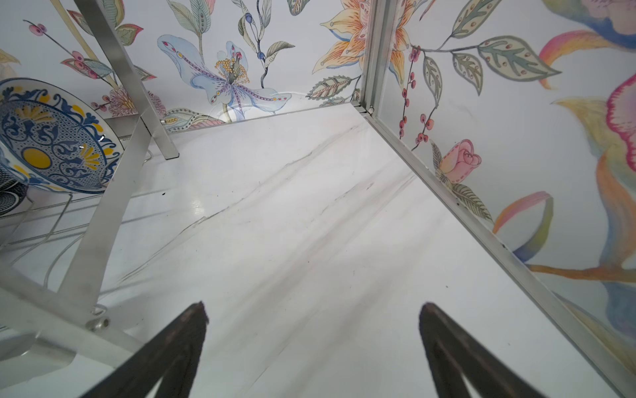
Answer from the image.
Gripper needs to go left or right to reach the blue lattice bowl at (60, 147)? left
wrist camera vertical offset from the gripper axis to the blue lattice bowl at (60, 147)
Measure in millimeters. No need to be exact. up: 10 millimetres
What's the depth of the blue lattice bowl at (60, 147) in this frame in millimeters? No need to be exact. approximately 263 millimetres
